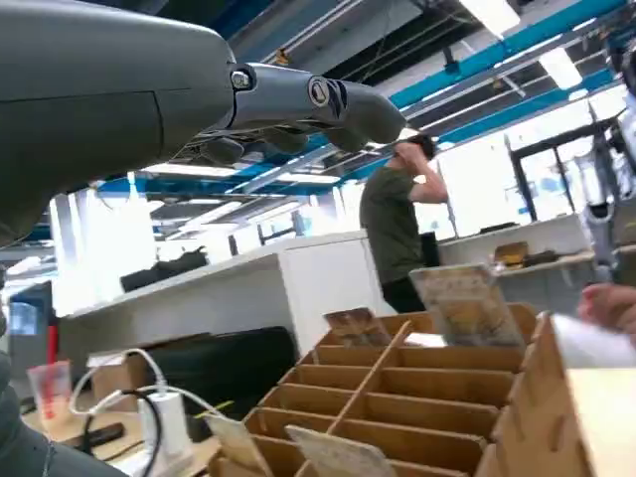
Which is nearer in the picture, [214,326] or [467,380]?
[467,380]

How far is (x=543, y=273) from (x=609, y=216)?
0.712 m

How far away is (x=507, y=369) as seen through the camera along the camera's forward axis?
26.7 cm

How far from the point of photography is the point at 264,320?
0.849 metres

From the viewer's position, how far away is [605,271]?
5.852 feet

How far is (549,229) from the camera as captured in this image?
8.007 feet

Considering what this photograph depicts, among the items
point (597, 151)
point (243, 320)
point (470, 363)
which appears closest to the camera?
point (470, 363)

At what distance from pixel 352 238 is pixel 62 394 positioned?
78.3 cm

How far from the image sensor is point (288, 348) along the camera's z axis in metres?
0.806

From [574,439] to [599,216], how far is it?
1776mm

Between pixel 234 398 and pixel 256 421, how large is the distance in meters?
0.385

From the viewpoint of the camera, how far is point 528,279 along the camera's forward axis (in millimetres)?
2445

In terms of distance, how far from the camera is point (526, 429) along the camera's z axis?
0.231 m

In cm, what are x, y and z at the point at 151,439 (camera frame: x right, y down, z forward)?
(-19.4, 23.5, 48.6)

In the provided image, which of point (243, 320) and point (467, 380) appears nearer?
point (467, 380)

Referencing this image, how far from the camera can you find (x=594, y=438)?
1.258ft

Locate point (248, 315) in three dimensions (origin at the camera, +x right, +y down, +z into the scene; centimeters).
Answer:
(-14.4, 15.9, 88.3)
